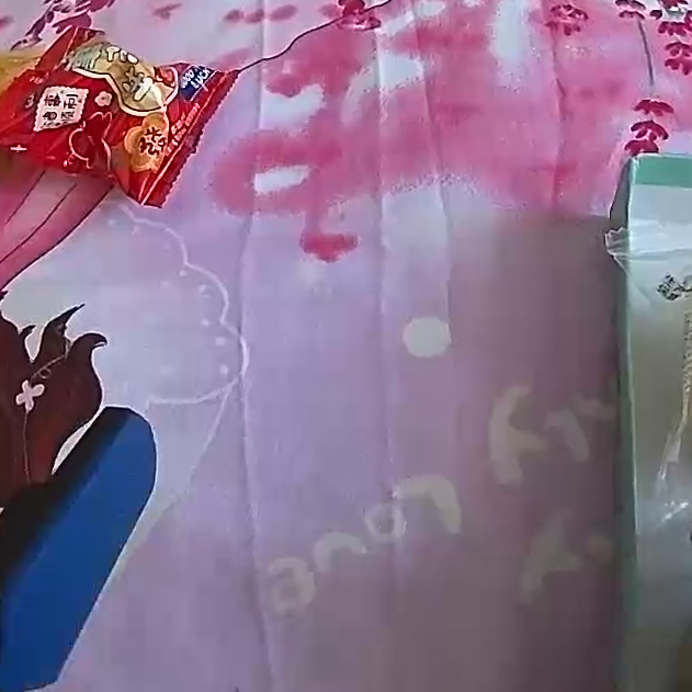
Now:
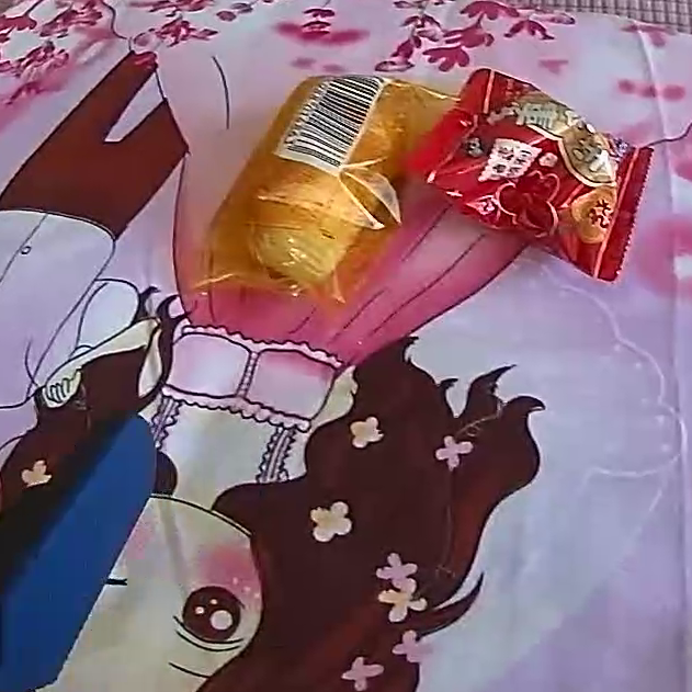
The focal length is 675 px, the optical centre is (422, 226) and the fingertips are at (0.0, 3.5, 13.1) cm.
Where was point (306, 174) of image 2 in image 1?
out of view
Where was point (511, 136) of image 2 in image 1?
[59, 83]
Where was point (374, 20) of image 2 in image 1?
[23, 4]
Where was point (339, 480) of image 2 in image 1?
out of view
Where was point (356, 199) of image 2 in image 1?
out of view
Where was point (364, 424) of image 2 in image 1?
out of view
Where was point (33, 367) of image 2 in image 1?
out of view
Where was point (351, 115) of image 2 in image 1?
out of view
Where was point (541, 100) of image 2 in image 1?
[93, 43]
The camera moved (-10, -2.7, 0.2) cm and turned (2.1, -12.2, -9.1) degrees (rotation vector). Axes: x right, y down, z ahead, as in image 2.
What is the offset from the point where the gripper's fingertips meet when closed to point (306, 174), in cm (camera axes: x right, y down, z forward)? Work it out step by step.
In image 1: out of view, so can't triangulate
Depth ≈ 21.9 cm
Right of the camera = (x - centre x) × depth / focal length = (306 - 422) × 21.9 / 675 = -3.8 cm
Down from the camera = (y - centre y) × depth / focal length = (174 - 226) × 21.9 / 675 = -1.7 cm
From the fingertips = (right, down, depth) - fingertips = (-3.8, -1.7, 21.9) - (0.0, 3.5, 13.1) = (-3.8, -5.2, 8.8) cm
Between the fingers? no
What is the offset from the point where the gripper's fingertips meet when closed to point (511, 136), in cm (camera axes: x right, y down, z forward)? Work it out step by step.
In image 1: (59, 83)
Lens distortion: too large to triangulate
Depth ≈ 22.5 cm
Right of the camera = (x - centre x) × depth / focal length = (511 - 422) × 22.5 / 675 = 3.0 cm
Down from the camera = (y - centre y) × depth / focal length = (136 - 226) × 22.5 / 675 = -3.0 cm
From the fingertips = (right, down, depth) - fingertips = (3.0, -3.0, 22.5) - (0.0, 3.5, 13.1) = (3.0, -6.5, 9.4) cm
Between the fingers? no
